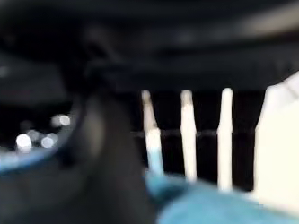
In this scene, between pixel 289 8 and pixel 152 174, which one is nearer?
pixel 289 8

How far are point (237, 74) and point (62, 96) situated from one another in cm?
4.2

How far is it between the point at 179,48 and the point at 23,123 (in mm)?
41

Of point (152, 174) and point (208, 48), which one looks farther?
point (152, 174)

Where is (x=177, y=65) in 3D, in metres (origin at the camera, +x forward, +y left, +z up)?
(0.064, -0.007, 0.011)

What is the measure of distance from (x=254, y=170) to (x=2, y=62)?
0.366 feet

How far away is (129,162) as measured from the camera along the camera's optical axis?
72mm

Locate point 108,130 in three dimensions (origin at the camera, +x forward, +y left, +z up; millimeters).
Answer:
(68, 10, -5)

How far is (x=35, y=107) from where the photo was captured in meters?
0.070

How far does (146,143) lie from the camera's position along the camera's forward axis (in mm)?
127

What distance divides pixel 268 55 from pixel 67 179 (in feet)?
0.172

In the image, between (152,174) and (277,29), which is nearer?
(277,29)

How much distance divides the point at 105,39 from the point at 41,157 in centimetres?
2.7

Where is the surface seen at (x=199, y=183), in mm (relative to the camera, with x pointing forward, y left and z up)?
(120, -23, -33)

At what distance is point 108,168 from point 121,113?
0.015 metres

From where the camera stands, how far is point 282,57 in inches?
2.35

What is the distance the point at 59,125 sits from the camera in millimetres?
67

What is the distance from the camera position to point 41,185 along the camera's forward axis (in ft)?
0.200

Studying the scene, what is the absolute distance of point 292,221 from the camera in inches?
3.64

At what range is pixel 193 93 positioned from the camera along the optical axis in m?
0.105

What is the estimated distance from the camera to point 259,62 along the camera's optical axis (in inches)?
2.42
